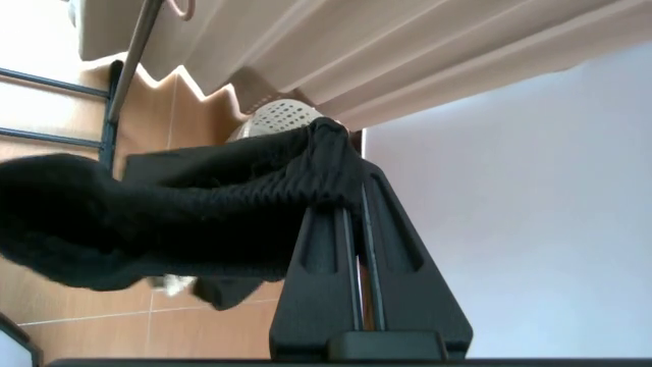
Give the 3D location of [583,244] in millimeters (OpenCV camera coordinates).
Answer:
(786, 180, 988)

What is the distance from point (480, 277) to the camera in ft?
3.851

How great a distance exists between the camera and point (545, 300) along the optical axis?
1.037 meters

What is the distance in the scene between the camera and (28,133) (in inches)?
35.05

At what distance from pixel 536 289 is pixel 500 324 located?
17.1 cm

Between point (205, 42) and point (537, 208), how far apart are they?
1139 mm

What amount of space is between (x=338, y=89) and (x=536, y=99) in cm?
67.8

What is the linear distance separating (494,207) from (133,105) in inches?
50.48

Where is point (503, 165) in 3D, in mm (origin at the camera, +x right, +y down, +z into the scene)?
(633, -68, 1156)

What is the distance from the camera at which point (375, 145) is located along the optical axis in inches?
61.69

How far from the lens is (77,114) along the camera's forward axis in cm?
97.0

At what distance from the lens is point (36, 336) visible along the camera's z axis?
87.4 cm

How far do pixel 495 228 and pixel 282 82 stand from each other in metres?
0.887

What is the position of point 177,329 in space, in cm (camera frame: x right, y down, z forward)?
(-49.3, 48.6, 109.3)

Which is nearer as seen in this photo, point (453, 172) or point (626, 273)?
point (626, 273)

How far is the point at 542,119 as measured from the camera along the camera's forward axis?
1.081 m

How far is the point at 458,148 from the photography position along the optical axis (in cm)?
127.8

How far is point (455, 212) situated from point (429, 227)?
0.403 ft

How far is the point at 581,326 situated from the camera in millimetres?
968
